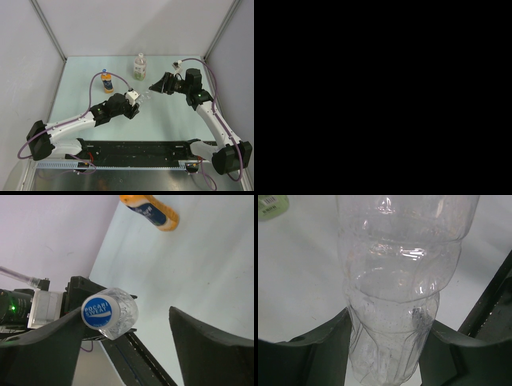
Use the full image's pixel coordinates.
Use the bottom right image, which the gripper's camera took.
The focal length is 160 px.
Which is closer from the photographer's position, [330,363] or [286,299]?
[330,363]

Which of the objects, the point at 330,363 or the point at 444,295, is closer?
the point at 330,363

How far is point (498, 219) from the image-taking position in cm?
35.4

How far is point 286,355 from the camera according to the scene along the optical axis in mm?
49

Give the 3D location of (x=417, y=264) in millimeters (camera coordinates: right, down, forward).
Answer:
(65, -57, 320)

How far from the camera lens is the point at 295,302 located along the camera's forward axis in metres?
0.304

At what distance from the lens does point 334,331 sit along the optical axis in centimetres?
9.3

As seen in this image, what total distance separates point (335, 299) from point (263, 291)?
0.144 m

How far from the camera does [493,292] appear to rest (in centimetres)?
33.1

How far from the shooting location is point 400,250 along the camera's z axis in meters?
0.327

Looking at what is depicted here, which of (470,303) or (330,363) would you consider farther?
(470,303)

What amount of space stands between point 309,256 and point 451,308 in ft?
1.026

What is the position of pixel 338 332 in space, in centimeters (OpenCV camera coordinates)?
(-3.1, 2.6, 9.9)

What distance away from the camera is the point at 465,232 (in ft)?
1.133

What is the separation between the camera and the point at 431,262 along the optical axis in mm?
327

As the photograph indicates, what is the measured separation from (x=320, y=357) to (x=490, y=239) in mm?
407

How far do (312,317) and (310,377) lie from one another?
10.15 inches

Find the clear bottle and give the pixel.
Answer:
[401, 274]
